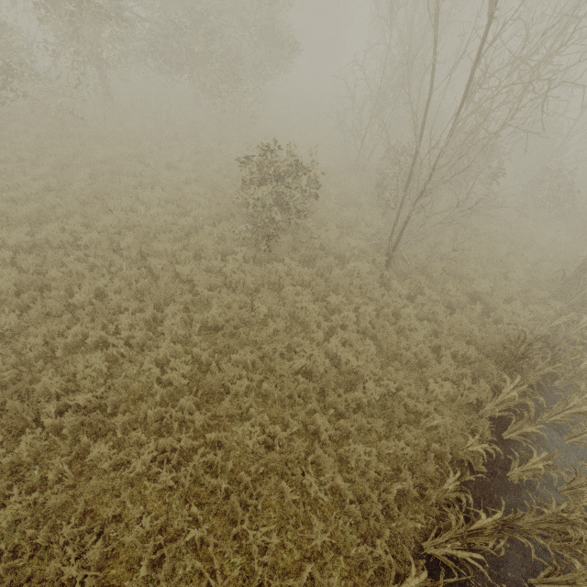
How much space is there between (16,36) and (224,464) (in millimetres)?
16893

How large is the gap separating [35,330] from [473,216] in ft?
55.8

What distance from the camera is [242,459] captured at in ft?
17.9

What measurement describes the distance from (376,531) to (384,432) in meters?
1.65

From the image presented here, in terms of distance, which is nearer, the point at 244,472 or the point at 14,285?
the point at 244,472

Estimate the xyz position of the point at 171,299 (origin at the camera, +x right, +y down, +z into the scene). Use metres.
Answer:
(-3.13, 0.15, 7.49)

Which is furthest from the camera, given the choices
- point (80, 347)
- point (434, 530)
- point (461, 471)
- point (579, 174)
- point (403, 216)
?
point (579, 174)

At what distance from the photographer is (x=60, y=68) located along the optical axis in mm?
19281

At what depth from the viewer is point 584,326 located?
916cm

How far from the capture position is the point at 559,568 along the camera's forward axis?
4.43 metres

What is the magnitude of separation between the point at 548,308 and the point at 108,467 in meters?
13.5

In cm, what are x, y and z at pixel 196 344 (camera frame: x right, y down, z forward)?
(-231, 122, 702)

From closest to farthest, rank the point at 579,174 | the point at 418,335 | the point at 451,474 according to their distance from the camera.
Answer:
the point at 451,474 → the point at 418,335 → the point at 579,174

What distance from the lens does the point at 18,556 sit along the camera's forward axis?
13.5ft

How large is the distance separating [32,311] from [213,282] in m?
3.95

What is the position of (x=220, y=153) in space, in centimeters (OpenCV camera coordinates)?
(-375, -720, 1511)

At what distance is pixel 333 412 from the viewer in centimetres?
607

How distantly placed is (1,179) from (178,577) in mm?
12749

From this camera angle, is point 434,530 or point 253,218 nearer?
point 434,530

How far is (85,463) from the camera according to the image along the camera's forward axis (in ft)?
16.4

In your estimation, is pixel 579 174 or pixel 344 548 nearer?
pixel 344 548

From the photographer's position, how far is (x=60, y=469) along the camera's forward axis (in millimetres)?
4480

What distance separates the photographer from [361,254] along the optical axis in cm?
1045
